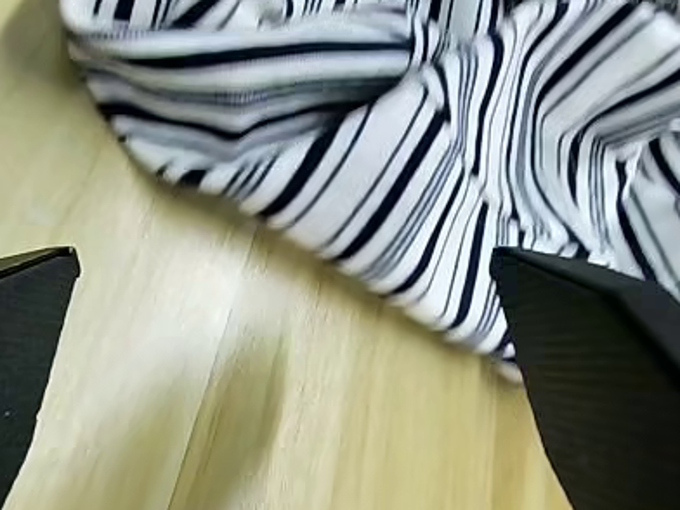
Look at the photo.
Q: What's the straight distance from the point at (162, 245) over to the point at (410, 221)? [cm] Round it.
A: around 7 cm
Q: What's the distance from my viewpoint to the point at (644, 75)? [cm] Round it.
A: around 19 cm
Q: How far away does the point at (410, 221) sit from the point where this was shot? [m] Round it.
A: around 0.14 m
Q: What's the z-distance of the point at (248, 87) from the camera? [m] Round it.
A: around 0.12 m
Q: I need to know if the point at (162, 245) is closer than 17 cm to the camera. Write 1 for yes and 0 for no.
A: 1
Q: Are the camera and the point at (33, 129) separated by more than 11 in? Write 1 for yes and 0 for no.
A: 0
